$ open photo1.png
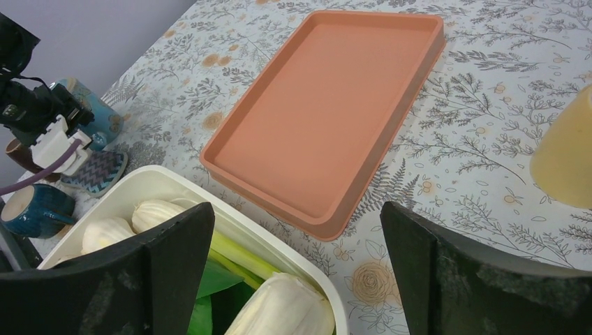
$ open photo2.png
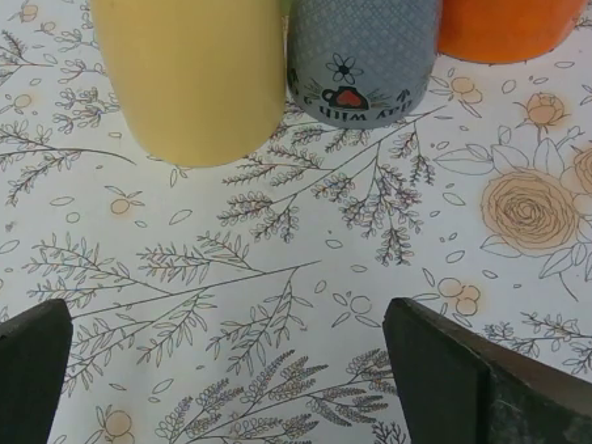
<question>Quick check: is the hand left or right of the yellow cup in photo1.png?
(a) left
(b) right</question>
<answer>(a) left</answer>
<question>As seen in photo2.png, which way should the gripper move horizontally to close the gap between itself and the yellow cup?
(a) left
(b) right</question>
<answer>(a) left</answer>
